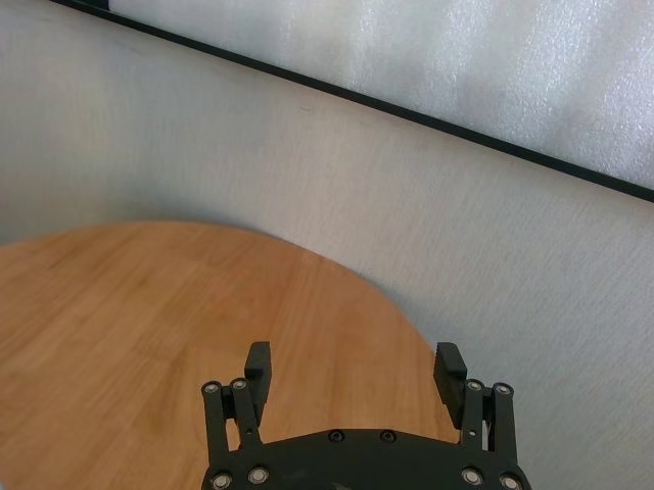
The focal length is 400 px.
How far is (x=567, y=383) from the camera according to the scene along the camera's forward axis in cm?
54.3

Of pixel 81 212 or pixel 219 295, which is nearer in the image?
pixel 219 295

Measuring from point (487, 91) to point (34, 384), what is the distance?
51.6 centimetres

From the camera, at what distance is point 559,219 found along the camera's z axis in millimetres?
463

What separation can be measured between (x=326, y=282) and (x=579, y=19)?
1.320 feet

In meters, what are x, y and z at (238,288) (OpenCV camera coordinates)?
(-0.113, 0.053, 0.518)

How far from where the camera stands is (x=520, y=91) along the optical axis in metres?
0.409

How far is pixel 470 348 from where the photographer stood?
1.914 ft

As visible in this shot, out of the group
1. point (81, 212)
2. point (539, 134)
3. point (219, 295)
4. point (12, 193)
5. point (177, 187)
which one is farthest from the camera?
point (12, 193)

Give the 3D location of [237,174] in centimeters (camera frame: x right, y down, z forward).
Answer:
(-13.8, -11.4, 62.5)

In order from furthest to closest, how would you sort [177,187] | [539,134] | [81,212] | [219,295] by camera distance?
[81,212] > [177,187] > [219,295] > [539,134]

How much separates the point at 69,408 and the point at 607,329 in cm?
58.5

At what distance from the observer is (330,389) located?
1.359 feet

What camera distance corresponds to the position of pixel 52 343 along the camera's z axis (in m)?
0.386

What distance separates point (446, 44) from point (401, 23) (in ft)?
0.175

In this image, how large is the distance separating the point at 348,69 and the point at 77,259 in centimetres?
40.3

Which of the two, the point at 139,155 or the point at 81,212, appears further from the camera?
the point at 81,212

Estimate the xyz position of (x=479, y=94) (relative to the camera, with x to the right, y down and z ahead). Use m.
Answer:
(0.162, -0.163, 0.426)

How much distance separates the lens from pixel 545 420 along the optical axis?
58.1cm

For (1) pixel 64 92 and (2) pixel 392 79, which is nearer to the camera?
(2) pixel 392 79

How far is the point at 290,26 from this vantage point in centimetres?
47.8

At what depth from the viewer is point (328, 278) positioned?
0.577 meters

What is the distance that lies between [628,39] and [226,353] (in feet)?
1.591
